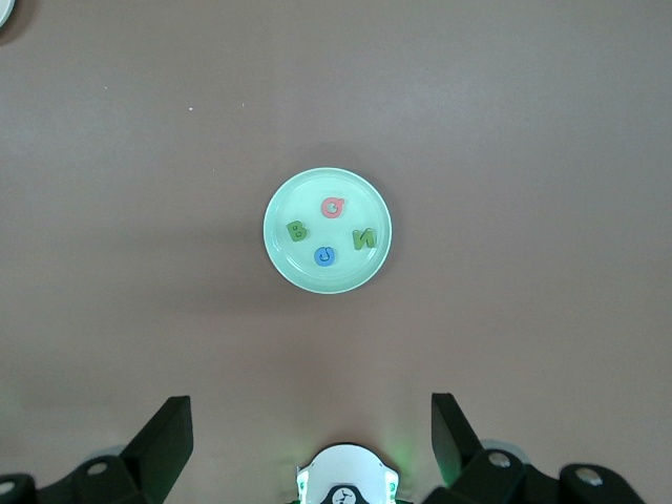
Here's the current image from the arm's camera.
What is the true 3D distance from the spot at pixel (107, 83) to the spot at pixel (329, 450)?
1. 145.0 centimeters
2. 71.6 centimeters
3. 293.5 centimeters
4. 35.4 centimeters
2

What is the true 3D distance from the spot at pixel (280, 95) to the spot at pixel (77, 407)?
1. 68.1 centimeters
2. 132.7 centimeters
1

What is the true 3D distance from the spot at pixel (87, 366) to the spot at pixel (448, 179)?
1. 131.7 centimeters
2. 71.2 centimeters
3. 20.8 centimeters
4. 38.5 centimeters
2

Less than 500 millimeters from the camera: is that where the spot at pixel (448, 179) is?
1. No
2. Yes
1

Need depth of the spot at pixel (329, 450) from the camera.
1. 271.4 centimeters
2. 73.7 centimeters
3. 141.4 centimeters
2

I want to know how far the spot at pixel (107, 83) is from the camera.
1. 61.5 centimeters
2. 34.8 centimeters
1

